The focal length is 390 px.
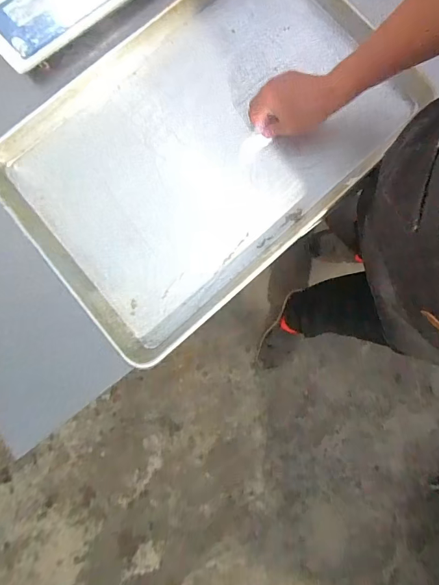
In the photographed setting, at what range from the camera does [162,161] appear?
0.61 m

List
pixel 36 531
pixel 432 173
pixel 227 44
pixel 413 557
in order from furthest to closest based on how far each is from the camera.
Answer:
pixel 36 531 → pixel 413 557 → pixel 227 44 → pixel 432 173

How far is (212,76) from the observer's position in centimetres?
58.7

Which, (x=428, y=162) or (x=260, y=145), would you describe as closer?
(x=428, y=162)

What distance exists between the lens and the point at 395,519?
1.40 m

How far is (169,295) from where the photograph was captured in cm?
62.6

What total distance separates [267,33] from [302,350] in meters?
1.05

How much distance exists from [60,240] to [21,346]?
0.16m

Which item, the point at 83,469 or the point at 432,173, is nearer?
the point at 432,173

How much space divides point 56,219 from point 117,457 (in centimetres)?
104.5

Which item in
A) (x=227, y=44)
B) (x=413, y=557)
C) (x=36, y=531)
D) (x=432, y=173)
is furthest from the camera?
(x=36, y=531)

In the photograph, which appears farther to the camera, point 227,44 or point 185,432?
point 185,432

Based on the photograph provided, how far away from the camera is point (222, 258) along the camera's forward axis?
61.2 centimetres

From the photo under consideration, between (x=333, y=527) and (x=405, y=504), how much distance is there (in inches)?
9.45

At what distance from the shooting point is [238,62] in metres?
0.58

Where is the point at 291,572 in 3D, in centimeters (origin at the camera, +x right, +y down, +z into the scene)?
(24.7, 81.8, 149.2)

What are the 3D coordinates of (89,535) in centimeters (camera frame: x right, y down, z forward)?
(-38.5, 69.7, 153.9)

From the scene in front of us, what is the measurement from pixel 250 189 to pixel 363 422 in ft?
3.66

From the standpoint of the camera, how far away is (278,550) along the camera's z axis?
148.7 cm

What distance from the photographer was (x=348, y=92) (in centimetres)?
44.7

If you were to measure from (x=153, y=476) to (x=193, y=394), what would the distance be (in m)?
0.28

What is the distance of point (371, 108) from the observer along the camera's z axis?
1.860ft

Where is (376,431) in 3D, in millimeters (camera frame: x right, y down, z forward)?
(537, 425, 1434)
